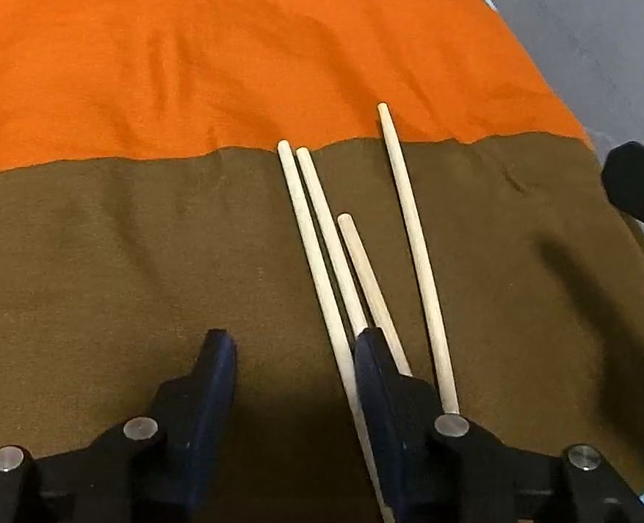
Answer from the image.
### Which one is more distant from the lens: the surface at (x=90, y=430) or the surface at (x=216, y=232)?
the surface at (x=216, y=232)

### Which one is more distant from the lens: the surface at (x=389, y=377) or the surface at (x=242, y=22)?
the surface at (x=242, y=22)

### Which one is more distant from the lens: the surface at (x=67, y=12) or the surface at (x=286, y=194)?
the surface at (x=67, y=12)

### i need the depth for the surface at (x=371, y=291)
13.3 centimeters

